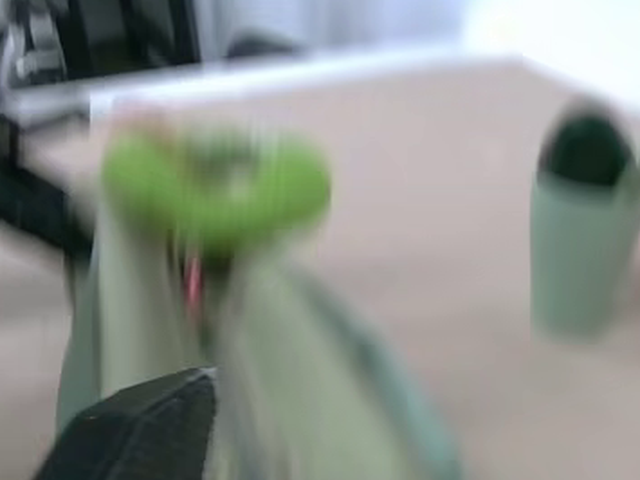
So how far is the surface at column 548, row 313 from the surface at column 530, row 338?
approximately 19 mm
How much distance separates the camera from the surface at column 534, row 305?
approximately 435 mm
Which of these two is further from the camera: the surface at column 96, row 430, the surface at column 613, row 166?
the surface at column 613, row 166
